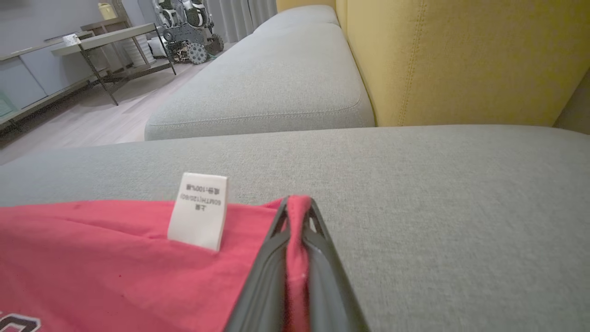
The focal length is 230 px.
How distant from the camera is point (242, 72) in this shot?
2.066 feet

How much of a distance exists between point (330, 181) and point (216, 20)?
3.660 m

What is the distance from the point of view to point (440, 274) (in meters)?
0.149

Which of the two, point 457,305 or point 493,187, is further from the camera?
point 493,187

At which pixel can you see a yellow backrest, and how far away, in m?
(461, 55), 0.328 m

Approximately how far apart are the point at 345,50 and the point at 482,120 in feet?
1.763

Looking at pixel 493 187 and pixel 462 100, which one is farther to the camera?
pixel 462 100

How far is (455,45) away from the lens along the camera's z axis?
32.2 cm

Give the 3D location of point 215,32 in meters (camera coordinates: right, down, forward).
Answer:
(-1.079, -2.034, 2.986)

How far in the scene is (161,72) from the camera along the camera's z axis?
234.6 centimetres

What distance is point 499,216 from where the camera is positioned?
177 mm

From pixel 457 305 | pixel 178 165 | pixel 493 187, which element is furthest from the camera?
pixel 178 165

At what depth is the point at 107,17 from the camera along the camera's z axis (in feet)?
7.132

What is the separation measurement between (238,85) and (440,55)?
42.8cm

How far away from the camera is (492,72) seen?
0.333 m

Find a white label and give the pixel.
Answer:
(198, 209)

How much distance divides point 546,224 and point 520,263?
51mm

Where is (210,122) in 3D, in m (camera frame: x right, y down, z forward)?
(-0.192, -0.139, 0.506)

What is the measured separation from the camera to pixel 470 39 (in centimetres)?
31.2
